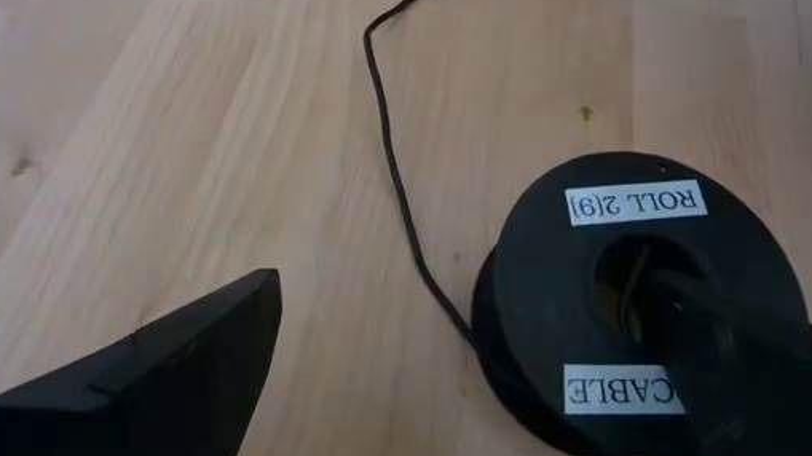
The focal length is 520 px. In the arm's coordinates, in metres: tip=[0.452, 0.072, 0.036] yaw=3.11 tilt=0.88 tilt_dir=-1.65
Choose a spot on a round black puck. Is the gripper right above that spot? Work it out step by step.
Round black puck: pixel (638, 297)
Going straight down, the gripper lands at: (451, 332)
Error right in the image ≈ 0.038 m
Error up in the image ≈ 0.000 m
Image right, in the arm's axes = (cos(yaw), sin(yaw)) = (cos(3.11), sin(3.11)) = (-1.000, 0.032)
Image up, in the arm's axes = (-sin(yaw), cos(yaw)) = (-0.032, -1.000)
Move = error right × image right + error up × image up = 0.038 × (-1.000, 0.032) + 0.000 × (-0.032, -1.000) = (-0.038, 0.001) m
New position = tip + move = (0.452, 0.072) + (-0.038, 0.001) = (0.414, 0.073) m
Distance to move = √((-0.038)² + 0.001²) = 0.038 m
Lined up (within 0.02 m)? 0.038 ≥ 0.02, so no
